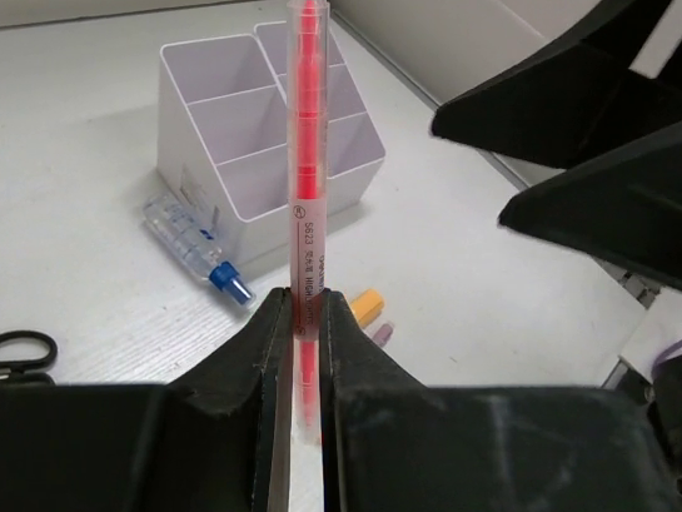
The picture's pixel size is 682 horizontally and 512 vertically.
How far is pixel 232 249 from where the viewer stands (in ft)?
1.392

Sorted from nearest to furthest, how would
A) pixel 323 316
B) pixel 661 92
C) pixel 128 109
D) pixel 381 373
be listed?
pixel 381 373, pixel 323 316, pixel 661 92, pixel 128 109

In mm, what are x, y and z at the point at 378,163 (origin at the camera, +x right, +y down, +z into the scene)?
(38, -94, 498)

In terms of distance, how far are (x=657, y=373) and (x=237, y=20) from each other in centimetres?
66.0

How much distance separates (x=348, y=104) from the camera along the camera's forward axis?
51.0 centimetres

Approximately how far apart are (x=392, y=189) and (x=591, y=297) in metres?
0.274

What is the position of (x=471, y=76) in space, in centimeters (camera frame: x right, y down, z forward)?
(19.4, -26.8, 72.8)

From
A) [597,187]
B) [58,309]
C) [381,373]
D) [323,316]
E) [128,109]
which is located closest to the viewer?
[381,373]

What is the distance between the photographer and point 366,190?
22.37 inches

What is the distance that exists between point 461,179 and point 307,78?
0.564 metres

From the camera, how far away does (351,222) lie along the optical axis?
53.2 cm

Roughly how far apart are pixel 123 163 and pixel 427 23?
51.3 centimetres

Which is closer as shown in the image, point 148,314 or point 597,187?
point 597,187

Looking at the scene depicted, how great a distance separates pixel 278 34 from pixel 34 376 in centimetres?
36.1

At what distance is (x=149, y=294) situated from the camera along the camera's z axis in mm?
404

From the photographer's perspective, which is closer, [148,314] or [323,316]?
[323,316]

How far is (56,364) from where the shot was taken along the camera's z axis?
0.348 meters

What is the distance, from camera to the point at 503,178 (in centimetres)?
67.9

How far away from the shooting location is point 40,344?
35.1 centimetres

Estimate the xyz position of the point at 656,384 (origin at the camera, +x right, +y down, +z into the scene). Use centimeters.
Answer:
(26.1, 10.6, 40.8)

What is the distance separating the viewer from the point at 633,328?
23.10 inches

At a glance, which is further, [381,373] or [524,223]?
[524,223]

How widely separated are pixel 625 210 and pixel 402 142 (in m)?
0.519
